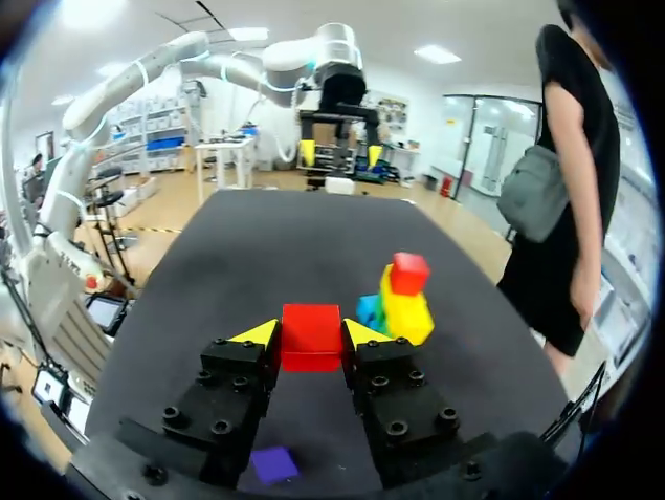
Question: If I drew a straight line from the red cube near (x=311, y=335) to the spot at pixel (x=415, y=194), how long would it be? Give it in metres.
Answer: About 4.121 m, straight-line.

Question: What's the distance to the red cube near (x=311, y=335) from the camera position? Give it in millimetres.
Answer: 100 mm, roughly.

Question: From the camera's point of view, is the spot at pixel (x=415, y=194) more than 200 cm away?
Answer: Yes

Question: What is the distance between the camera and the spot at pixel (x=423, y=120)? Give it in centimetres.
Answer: Looks like 388.9 cm.

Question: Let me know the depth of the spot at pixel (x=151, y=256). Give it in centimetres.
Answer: The depth is 137.5 cm.

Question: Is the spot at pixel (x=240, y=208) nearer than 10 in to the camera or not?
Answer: No

